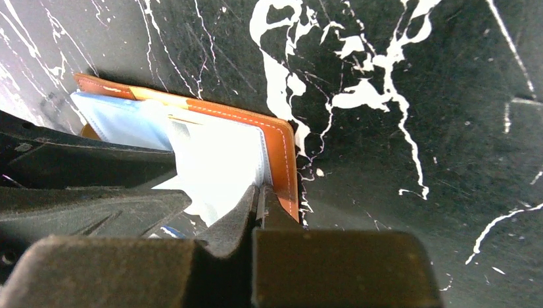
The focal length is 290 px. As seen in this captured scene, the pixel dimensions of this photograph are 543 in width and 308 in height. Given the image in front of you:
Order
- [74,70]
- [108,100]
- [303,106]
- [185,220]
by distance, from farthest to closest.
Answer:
[185,220] → [74,70] → [108,100] → [303,106]

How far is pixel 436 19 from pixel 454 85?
0.019m

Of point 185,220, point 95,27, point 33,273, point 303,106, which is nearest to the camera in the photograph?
point 33,273

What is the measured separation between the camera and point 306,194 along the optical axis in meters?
0.145

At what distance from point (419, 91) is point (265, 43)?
0.052 m

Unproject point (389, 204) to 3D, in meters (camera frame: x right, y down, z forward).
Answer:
(0.049, 0.021, 0.118)

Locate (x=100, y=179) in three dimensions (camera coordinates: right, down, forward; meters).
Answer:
(-0.099, 0.015, 0.165)

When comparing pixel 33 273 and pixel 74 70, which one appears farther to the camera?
pixel 74 70

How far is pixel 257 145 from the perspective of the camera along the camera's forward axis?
0.133 m

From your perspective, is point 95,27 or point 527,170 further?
point 95,27

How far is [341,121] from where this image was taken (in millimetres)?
104

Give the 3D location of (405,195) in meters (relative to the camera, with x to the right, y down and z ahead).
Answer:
(0.052, 0.016, 0.110)

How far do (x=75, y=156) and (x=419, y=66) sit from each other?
0.166 meters

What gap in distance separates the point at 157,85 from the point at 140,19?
35mm

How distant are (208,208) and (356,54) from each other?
15.2 cm

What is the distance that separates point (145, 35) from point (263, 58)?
64mm

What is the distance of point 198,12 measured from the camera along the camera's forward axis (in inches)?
4.16

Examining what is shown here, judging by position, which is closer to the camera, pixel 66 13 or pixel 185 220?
pixel 66 13

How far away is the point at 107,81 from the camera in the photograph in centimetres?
17.3

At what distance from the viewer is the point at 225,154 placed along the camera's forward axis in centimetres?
15.1

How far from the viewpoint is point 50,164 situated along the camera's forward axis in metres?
0.147

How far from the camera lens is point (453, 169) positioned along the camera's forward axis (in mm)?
92

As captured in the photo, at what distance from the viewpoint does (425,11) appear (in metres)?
0.069
